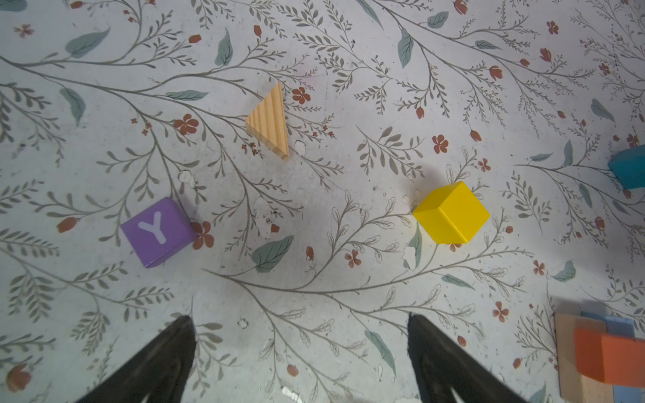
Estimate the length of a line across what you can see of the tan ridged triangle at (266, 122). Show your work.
Real span ≈ 2.8 cm
Opposite edges: (246, 125), (285, 120)
Apparent span = sqrt((285 - 246)^2 + (125 - 120)^2) = 39 px
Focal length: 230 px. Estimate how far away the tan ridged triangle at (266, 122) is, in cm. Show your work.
Distance from the camera = focal length * real span / apparent span = 230 * 2.8 / 39 = 16.5 cm
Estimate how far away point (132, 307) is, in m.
0.141
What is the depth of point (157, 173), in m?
0.158
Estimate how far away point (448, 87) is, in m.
0.213
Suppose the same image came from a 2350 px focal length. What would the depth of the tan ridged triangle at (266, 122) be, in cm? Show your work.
Distance from the camera = focal length * real span / apparent span = 2350 * 2.8 / 39 = 168.7 cm
